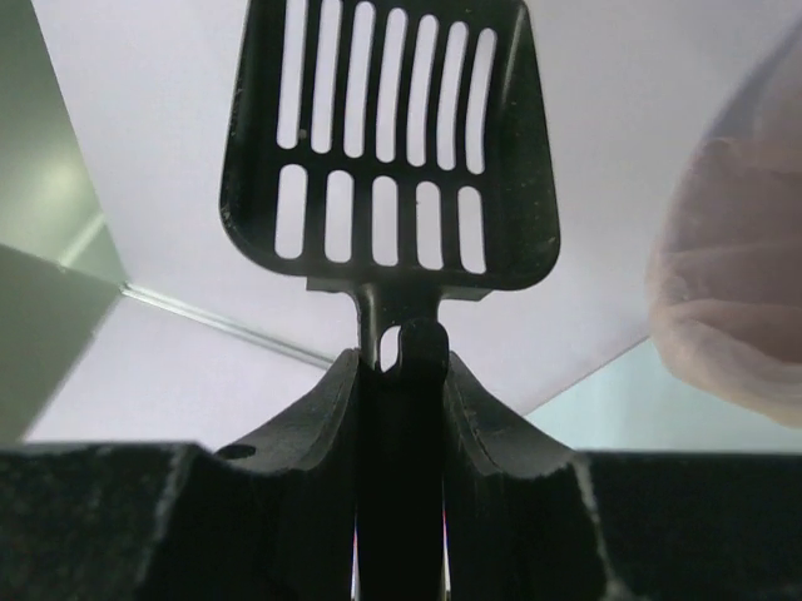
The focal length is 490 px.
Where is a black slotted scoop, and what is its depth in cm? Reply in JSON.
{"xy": [364, 40], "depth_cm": 18.4}
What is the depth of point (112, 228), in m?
0.907
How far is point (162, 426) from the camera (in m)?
0.976
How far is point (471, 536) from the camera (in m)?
0.074
